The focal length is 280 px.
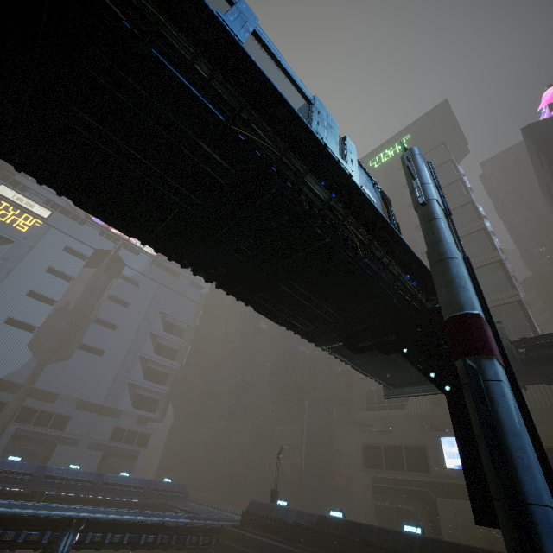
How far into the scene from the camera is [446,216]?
388 inches

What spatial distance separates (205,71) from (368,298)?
6865 millimetres

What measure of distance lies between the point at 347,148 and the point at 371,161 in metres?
66.6

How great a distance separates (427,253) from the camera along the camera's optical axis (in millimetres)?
8531

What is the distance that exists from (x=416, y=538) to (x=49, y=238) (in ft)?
247

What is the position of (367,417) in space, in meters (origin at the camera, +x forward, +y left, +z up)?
(35.91, -11.84, -18.35)

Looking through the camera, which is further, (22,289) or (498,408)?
(22,289)

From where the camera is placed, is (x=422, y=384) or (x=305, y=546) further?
(x=305, y=546)

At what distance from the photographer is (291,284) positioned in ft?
27.4

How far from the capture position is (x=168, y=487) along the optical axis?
119ft

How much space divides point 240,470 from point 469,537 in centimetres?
3310

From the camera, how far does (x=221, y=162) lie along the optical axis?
17.7 ft

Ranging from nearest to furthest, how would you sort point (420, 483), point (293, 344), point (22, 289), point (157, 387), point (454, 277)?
1. point (454, 277)
2. point (420, 483)
3. point (293, 344)
4. point (22, 289)
5. point (157, 387)

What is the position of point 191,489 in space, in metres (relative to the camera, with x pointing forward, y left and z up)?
(52.47, 16.15, -40.42)

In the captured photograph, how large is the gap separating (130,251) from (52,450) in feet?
147

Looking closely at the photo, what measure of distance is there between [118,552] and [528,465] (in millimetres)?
50321

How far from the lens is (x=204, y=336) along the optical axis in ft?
251

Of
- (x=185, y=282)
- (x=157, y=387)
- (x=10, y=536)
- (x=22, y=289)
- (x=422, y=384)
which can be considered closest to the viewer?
(x=422, y=384)

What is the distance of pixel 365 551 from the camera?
698 inches

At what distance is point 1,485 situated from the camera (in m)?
26.6

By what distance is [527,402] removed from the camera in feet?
86.7

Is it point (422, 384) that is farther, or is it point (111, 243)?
point (111, 243)

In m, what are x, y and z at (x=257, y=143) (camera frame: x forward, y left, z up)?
(5.31, 0.36, 2.56)
